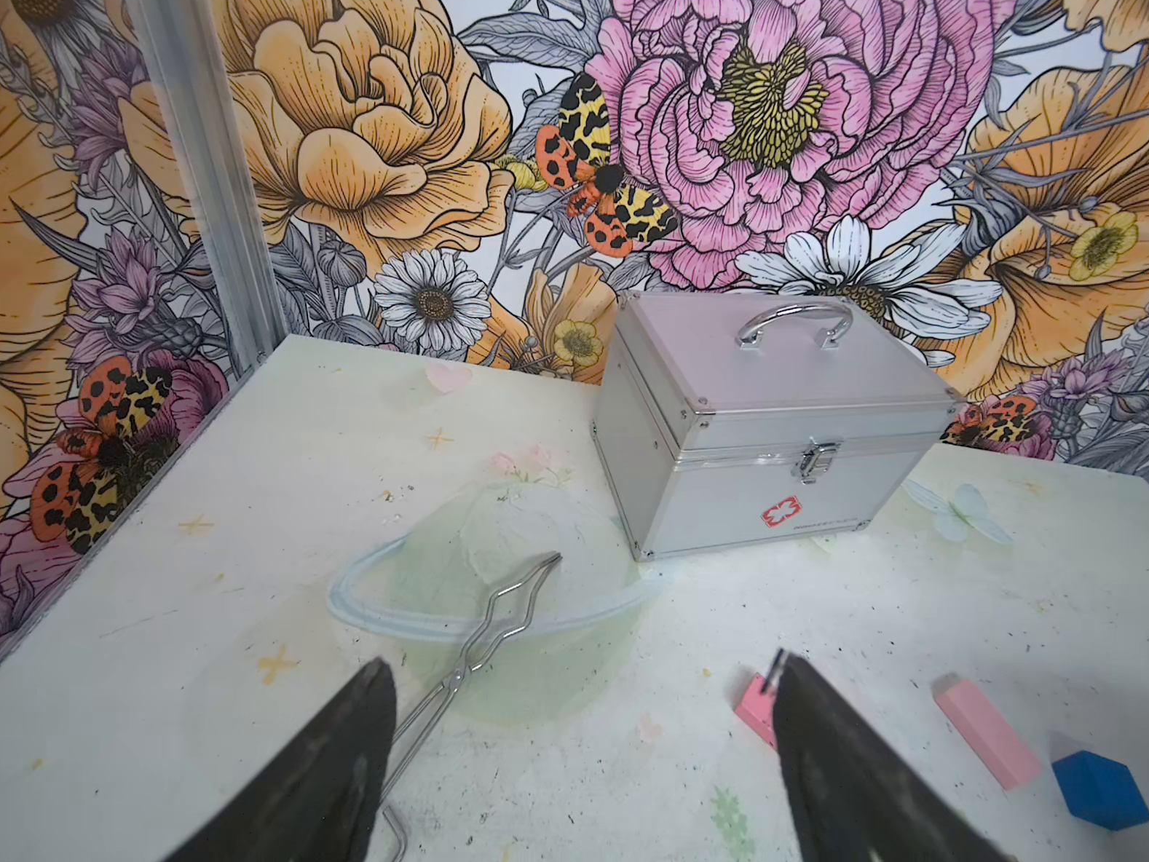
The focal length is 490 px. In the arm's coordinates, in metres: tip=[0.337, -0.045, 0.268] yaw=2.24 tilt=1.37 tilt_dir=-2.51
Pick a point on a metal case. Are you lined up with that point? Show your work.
Metal case: pixel (762, 428)
Spot straight below the gripper: below the image
Gap right in the image: about 0.148 m
Gap up in the image: about 0.221 m
Image right, in the arm's axes = (cos(yaw), sin(yaw)) = (cos(2.24), sin(2.24)) = (-0.620, 0.784)
Image up, in the arm's axes = (-sin(yaw), cos(yaw)) = (-0.784, -0.620)
Move = gap right * image right + gap up * image up = 0.148 * (-0.620, 0.784) + 0.221 * (-0.784, -0.620) = (-0.265, -0.021) m
Target = tip + move = (0.337, -0.045) + (-0.265, -0.021) = (0.072, -0.066) m
Length of the move = sqrt((-0.265)^2 + (-0.021)^2) = 0.266 m
Lined up (within 0.02 m)? 0.266 >= 0.02, so no
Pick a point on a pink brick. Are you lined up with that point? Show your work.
Pink brick: pixel (962, 701)
Spot straight below the gripper: below the image
Gap right in the image: about 0.331 m
Gap up in the image: about 0.116 m
Image right, in the arm's axes = (cos(yaw), sin(yaw)) = (cos(2.24), sin(2.24)) = (-0.620, 0.784)
Image up, in the arm's axes = (-sin(yaw), cos(yaw)) = (-0.784, -0.620)
Move = gap right * image right + gap up * image up = 0.331 * (-0.620, 0.784) + 0.116 * (-0.784, -0.620) = (-0.296, 0.188) m
Target = tip + move = (0.337, -0.045) + (-0.296, 0.188) = (0.041, 0.143) m
Length of the move = sqrt((-0.296)^2 + 0.188^2) = 0.351 m
Lined up (within 0.02 m)? 0.351 >= 0.02, so no
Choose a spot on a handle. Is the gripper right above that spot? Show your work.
Handle: pixel (806, 309)
Spot straight below the gripper: below the image
Gap right in the image: about 0.197 m
Gap up in the image: about 0.317 m
Image right, in the arm's axes = (cos(yaw), sin(yaw)) = (cos(2.24), sin(2.24)) = (-0.620, 0.784)
Image up, in the arm's axes = (-sin(yaw), cos(yaw)) = (-0.784, -0.620)
Move = gap right * image right + gap up * image up = 0.197 * (-0.620, 0.784) + 0.317 * (-0.784, -0.620) = (-0.371, -0.042) m
Target = tip + move = (0.337, -0.045) + (-0.371, -0.042) = (-0.034, -0.087) m
Length of the move = sqrt((-0.371)^2 + (-0.042)^2) = 0.373 m
Lined up (within 0.02 m)? 0.373 >= 0.02, so no
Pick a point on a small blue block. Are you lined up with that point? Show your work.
Small blue block: pixel (1102, 795)
Spot straight below the gripper: below the image
Gap right in the image: about 0.384 m
Gap up in the image: about 0.058 m
Image right, in the arm's axes = (cos(yaw), sin(yaw)) = (cos(2.24), sin(2.24)) = (-0.620, 0.784)
Image up, in the arm's axes = (-sin(yaw), cos(yaw)) = (-0.784, -0.620)
Move = gap right * image right + gap up * image up = 0.384 * (-0.620, 0.784) + 0.058 * (-0.784, -0.620) = (-0.284, 0.265) m
Target = tip + move = (0.337, -0.045) + (-0.284, 0.265) = (0.053, 0.220) m
Length of the move = sqrt((-0.284)^2 + 0.265^2) = 0.388 m
Lined up (within 0.02 m)? 0.388 >= 0.02, so no
